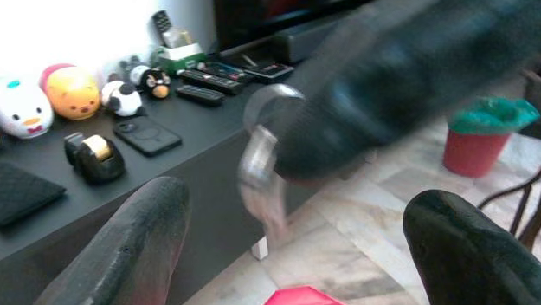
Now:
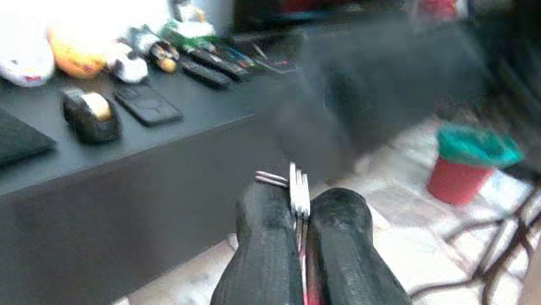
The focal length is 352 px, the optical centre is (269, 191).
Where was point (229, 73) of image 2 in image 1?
[221, 88]
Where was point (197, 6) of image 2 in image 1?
[180, 27]
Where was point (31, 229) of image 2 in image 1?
[54, 275]
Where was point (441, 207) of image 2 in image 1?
[462, 182]
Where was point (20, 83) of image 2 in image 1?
[24, 136]
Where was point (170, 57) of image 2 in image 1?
[161, 83]
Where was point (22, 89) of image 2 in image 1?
[26, 142]
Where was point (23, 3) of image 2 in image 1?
[16, 60]
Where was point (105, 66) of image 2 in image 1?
[100, 104]
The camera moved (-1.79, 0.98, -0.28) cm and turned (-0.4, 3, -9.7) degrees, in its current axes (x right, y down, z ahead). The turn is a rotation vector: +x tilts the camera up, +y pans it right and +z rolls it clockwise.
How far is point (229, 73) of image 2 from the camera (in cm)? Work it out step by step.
Match in image 1: (221, 88)
Lens distortion: small
Corrected for the turn = (221, 88) rotated by (0.4, -3, 9.7) degrees = (221, 76)
Shift in x = 221 - 229 = -8 px, too small to triangulate
Depth ≈ 83.3 cm
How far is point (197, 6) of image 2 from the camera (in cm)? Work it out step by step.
Match in image 1: (180, 27)
Lens distortion: small
Corrected for the turn = (180, 27) rotated by (0.4, -3, 9.7) degrees = (190, 7)
Shift in x = 190 - 197 = -7 px, too small to triangulate
Depth ≈ 94.6 cm
